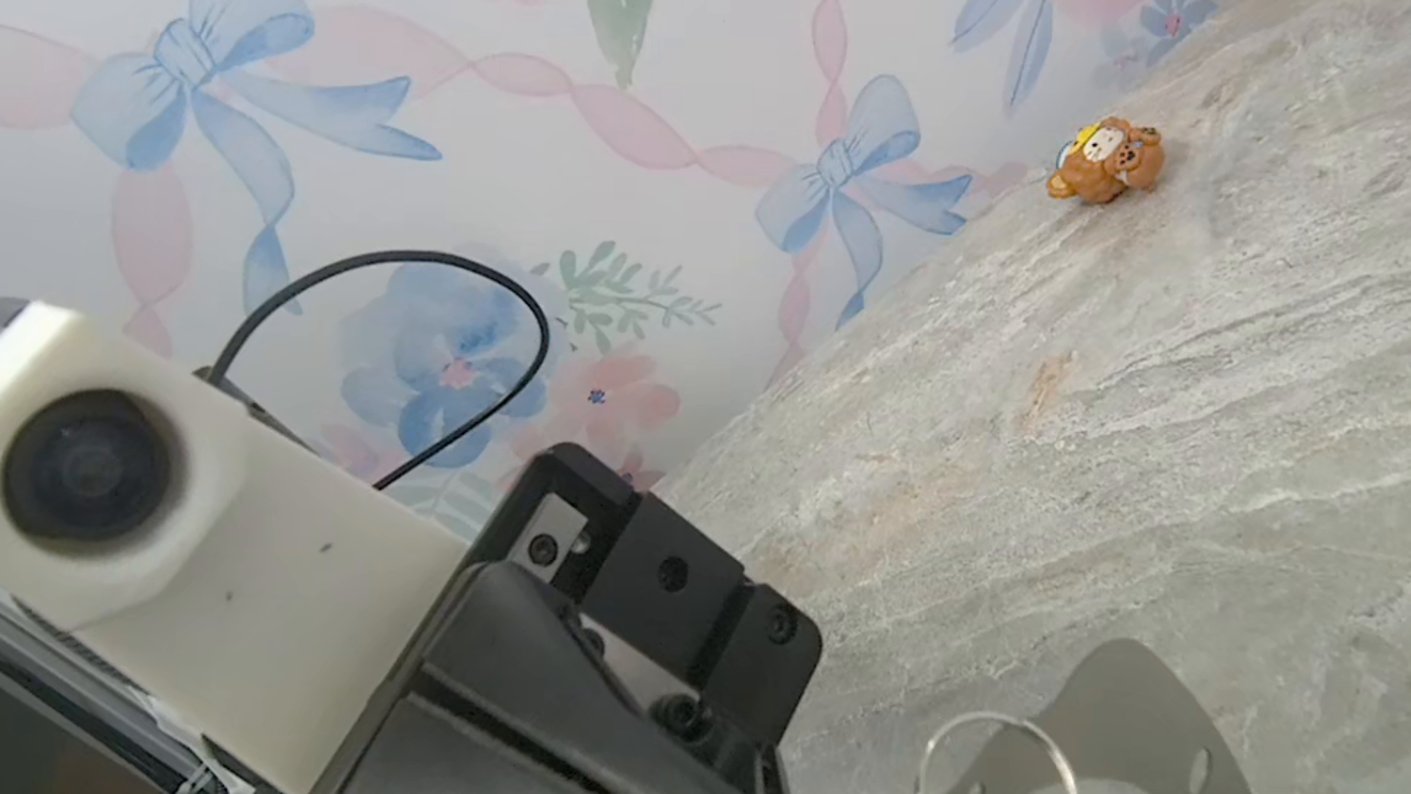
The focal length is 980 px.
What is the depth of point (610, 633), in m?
0.18
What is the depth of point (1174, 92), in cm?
69.6
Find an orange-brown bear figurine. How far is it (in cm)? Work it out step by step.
Pixel: (1103, 157)
Opposite edges: (1059, 160), (1165, 160)
Span in the image = 1165 - 1059 = 106 px
Physical span ≈ 6.4 cm
Depth = focal length · physical span / span in the image = 980 · 6.4 / 106 = 59.2 cm
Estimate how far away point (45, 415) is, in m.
0.13
